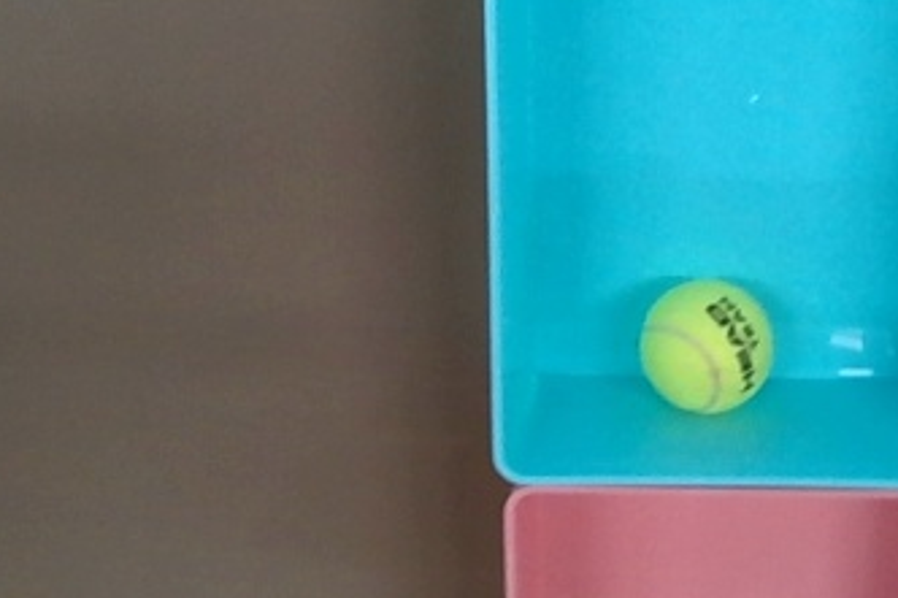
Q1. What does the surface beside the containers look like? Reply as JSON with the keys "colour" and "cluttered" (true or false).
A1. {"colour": "greyish brown", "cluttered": false}

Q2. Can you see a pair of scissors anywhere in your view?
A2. No, there are no scissors.

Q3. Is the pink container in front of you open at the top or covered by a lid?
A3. It is open at the top, with no lid on it.

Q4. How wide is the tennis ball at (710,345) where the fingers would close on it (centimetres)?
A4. 6.5 cm.

